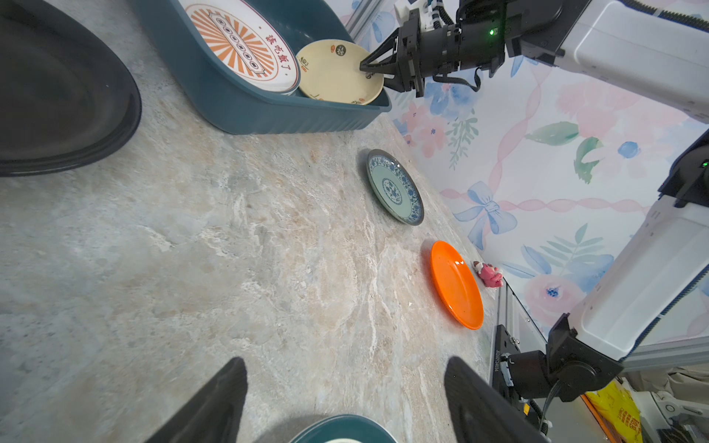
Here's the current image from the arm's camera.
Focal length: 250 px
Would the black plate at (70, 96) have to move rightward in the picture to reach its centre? yes
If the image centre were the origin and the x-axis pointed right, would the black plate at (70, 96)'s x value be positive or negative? negative
